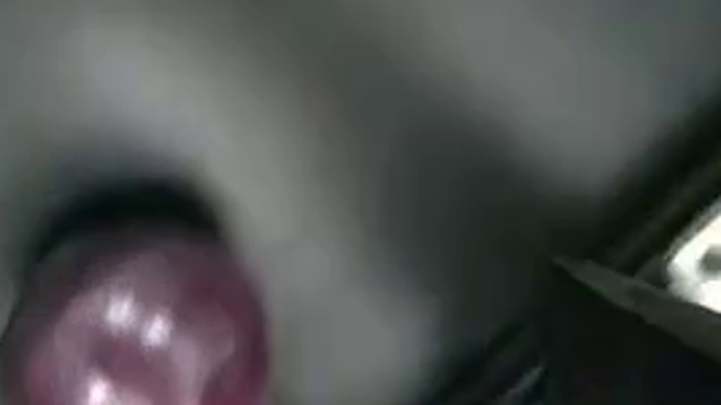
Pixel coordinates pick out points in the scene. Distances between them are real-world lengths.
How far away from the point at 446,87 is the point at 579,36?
36 mm

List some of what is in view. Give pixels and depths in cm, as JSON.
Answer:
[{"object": "purple onion", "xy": [130, 355], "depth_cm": 19.2}]

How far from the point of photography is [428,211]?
0.251 metres

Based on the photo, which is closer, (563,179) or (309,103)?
(309,103)

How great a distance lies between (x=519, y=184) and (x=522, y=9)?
0.049 meters

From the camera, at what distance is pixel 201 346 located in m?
0.196

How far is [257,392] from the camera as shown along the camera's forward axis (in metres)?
0.208

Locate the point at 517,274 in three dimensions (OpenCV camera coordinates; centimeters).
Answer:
(4.3, 2.0, 26.7)

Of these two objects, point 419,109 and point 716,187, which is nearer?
point 419,109

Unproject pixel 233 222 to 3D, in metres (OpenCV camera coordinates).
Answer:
(-0.034, 0.005, 0.235)

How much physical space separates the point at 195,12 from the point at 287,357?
10.5 centimetres

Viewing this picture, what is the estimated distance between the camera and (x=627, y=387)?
0.324 ft

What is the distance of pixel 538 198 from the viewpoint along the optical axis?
0.848 ft

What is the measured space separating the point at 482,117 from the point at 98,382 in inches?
4.74

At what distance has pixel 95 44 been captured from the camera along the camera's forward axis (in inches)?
8.02

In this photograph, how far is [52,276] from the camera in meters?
0.196

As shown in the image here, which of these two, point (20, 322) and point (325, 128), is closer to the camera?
point (20, 322)

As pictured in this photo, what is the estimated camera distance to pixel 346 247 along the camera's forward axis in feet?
0.815
